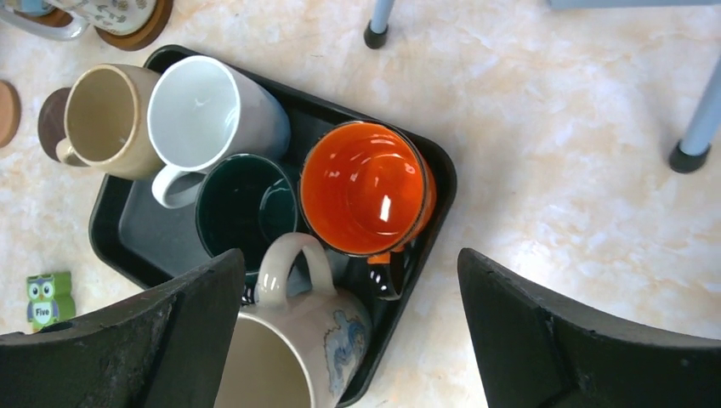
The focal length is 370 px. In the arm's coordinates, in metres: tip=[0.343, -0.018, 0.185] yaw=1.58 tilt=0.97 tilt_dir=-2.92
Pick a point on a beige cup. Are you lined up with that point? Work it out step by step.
Beige cup: pixel (106, 144)
Going straight down, the gripper lands at: (394, 248)
Error right in the image ≈ -0.261 m
Error up in the image ≈ 0.087 m
Image right, in the arm's axes = (cos(yaw), sin(yaw)) = (cos(1.58), sin(1.58)) = (-0.009, 1.000)
Image up, in the arm's axes = (-sin(yaw), cos(yaw)) = (-1.000, -0.009)
Move = error right * image right + error up * image up = -0.261 * (-0.009, 1.000) + 0.087 * (-1.000, -0.009) = (-0.085, -0.262) m
Goal = tip + move = (0.343, -0.018) + (-0.085, -0.262) = (0.258, -0.280) m
Length of the move = sqrt((-0.085)^2 + (-0.262)^2) = 0.275 m
Lined up (within 0.02 m)? 0.275 >= 0.02, so no
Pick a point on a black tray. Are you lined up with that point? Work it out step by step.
Black tray: pixel (144, 237)
Going straight down, the gripper lands at: (394, 248)
Error right in the image ≈ -0.297 m
Error up in the image ≈ 0.004 m
Image right, in the arm's axes = (cos(yaw), sin(yaw)) = (cos(1.58), sin(1.58)) = (-0.009, 1.000)
Image up, in the arm's axes = (-sin(yaw), cos(yaw)) = (-1.000, -0.009)
Move = error right * image right + error up * image up = -0.297 * (-0.009, 1.000) + 0.004 * (-1.000, -0.009) = (-0.001, -0.297) m
Goal = tip + move = (0.343, -0.018) + (-0.001, -0.297) = (0.342, -0.315) m
Length of the move = sqrt((-0.001)^2 + (-0.297)^2) = 0.297 m
Lined up (within 0.02 m)? 0.297 >= 0.02, so no
